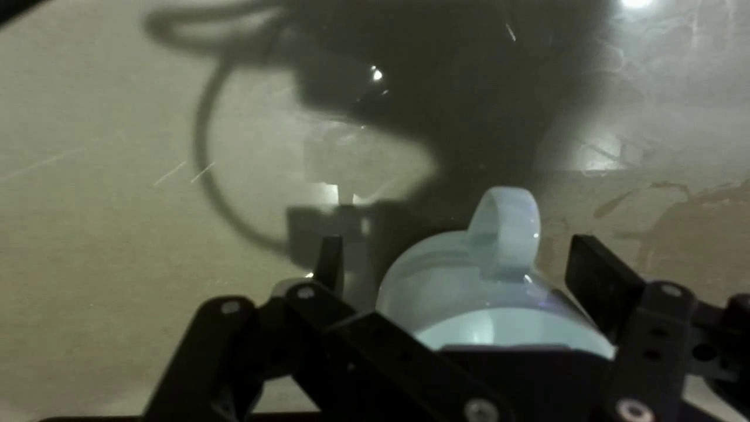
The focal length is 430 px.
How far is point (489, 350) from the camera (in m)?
0.10
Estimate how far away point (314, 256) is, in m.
0.20
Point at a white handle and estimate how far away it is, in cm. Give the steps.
Position in the image: (504, 230)
Edge pixels: (503, 187), (503, 280)
Span in pixels = 280 - 187 = 93 px
Physical span ≈ 3.1 cm
Depth = focal length · physical span / span in pixels = 430 · 3.1 / 93 = 14.3 cm
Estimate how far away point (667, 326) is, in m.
0.09
